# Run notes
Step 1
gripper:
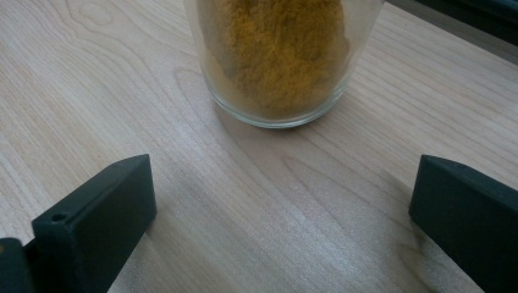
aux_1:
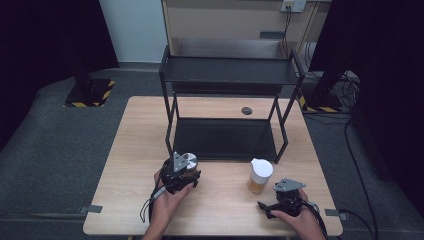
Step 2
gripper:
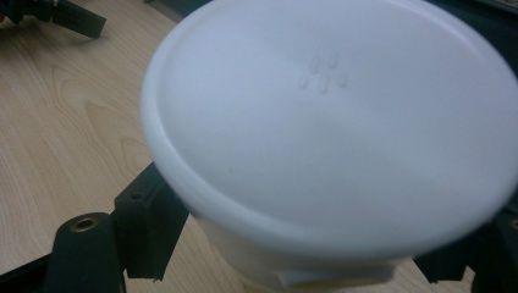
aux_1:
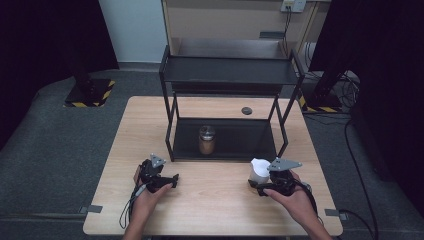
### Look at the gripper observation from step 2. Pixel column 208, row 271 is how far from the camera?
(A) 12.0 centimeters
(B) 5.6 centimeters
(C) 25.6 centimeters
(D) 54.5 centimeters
A

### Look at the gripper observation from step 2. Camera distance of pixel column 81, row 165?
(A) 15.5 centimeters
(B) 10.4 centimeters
A

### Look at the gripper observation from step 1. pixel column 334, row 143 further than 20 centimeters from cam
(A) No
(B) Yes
A

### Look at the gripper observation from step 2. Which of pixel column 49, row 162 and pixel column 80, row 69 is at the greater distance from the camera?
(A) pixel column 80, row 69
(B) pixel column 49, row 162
A

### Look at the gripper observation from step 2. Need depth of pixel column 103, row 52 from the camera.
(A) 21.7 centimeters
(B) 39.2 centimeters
A

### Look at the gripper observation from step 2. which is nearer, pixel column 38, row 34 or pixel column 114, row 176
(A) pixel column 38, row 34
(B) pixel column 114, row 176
B

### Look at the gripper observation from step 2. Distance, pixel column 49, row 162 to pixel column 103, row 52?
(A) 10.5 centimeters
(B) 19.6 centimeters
A

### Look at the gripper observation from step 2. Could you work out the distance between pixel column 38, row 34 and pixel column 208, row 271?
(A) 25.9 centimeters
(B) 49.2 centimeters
A

